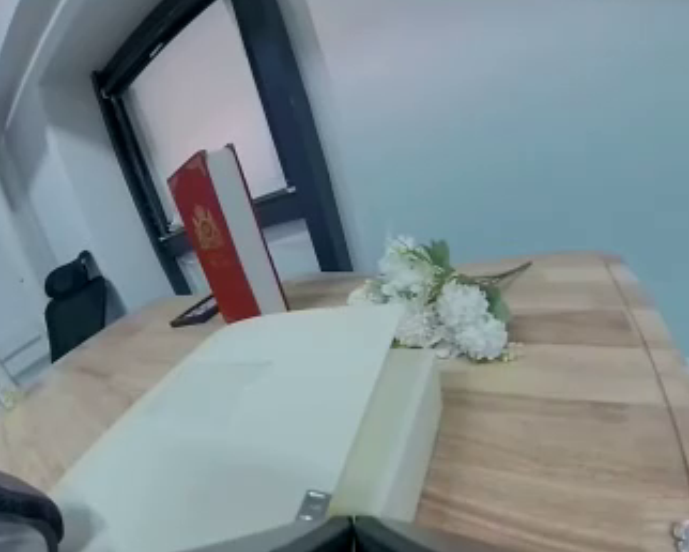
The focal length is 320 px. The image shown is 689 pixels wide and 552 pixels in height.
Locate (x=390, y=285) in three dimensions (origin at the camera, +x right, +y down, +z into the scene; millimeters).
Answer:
(48, 9, 335)

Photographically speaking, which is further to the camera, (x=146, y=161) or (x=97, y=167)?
(x=146, y=161)

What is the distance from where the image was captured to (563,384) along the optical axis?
0.22 m

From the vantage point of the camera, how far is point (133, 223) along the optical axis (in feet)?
4.60

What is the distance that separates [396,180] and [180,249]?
3.495 ft

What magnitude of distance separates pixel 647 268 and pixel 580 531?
0.91 m

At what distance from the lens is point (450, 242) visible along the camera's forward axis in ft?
3.13

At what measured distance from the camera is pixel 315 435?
0.445 ft

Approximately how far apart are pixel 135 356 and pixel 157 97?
1.18 m

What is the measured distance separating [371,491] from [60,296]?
6.013 feet

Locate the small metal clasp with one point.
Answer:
[304,506]

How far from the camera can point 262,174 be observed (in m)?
1.15

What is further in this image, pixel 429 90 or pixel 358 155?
pixel 358 155

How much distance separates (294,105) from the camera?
0.93 meters

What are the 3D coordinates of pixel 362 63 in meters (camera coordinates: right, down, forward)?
(0.048, -0.606, 0.876)

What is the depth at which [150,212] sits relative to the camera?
144.0cm

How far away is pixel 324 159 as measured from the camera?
3.385 feet

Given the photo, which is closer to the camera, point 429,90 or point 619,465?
point 619,465
